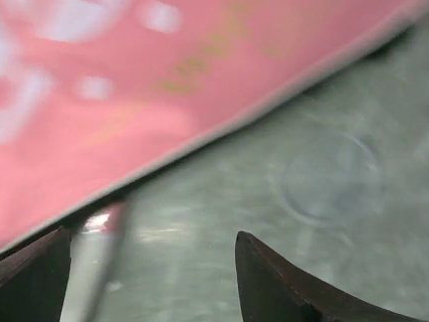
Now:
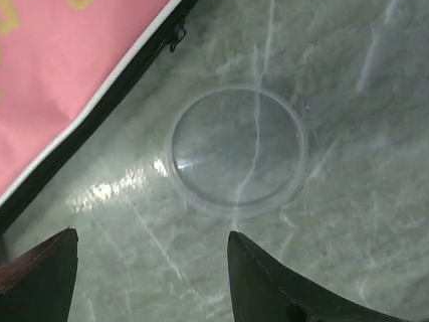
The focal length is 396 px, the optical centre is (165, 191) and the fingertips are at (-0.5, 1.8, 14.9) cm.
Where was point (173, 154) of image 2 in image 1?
[284, 169]
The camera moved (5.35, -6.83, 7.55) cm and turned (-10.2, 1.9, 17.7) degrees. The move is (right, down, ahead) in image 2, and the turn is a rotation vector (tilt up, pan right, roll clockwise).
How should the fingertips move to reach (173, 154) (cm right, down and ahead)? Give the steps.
In image 1: (284, 169)
Lens distortion: small
With the camera's turn undone = (284, 169) rotated by (10.2, -1.9, -17.7) degrees = (250, 64)
Parallax in y = 64 - 154 = -90 px
Pixels from centre = 64 - 191 = -127 px
Depth = (focal length * move down - pixels from centre * move ahead) / parallax = (396 * (-6.83) - (-127) * 7.55) / (-90) = (-2704.68 - (-958.85)) / (-90) = -1745.83 / (-90) = 19.4 cm
Right of the camera = (x - centre x) * depth / focal length = (173 - 165) * 19.4 / 396 = 0.4 cm
Down from the camera = (y - centre y) * depth / focal length = (154 - 191) * 19.4 / 396 = -1.8 cm
From the fingertips = (right, down, depth) - fingertips = (0.4, -1.8, 19.4) - (-0.5, 1.8, 14.9) = (0.9, -3.6, 4.5) cm
Would closing now pinch that exact spot? no
